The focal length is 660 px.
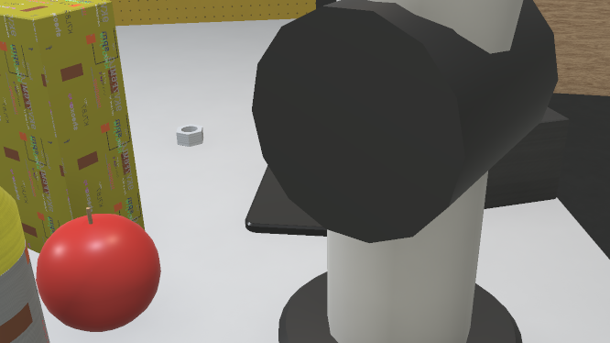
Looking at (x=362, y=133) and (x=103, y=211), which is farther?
(x=103, y=211)

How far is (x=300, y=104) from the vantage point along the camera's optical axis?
267mm

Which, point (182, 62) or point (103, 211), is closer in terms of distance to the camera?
point (103, 211)

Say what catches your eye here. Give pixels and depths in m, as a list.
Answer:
- box (49, 106): 0.403 m
- nut (190, 135): 0.656 m

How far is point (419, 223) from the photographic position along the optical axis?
0.833 ft

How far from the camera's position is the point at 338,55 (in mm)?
248

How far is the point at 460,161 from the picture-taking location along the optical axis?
23.4 centimetres

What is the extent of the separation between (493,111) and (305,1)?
5.488 feet

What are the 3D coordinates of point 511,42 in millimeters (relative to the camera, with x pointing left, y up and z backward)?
(-82, 51, -265)

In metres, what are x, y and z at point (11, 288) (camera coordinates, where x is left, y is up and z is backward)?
(0.124, -0.049, -0.271)

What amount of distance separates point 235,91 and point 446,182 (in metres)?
0.604

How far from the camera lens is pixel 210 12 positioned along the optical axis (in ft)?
6.096

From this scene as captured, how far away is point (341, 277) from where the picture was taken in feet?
1.035

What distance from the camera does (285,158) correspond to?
0.283 metres

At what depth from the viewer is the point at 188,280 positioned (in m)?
0.448

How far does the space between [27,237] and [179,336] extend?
0.543 ft

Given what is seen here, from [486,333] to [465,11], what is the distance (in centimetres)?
17.6
